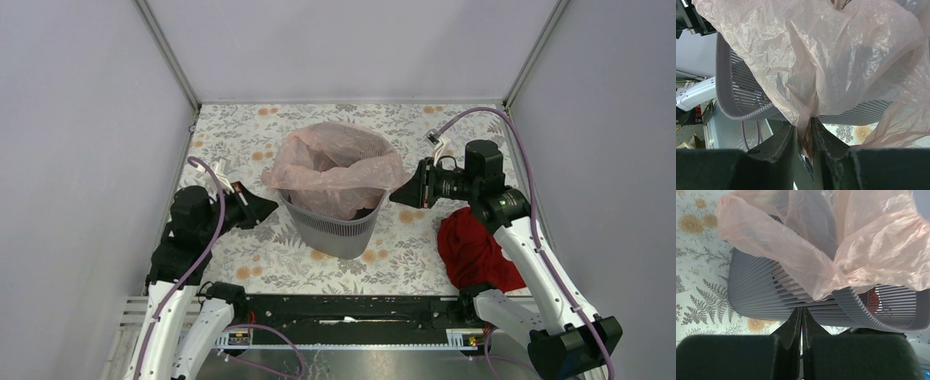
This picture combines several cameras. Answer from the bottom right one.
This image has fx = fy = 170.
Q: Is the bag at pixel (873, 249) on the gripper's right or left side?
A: Right
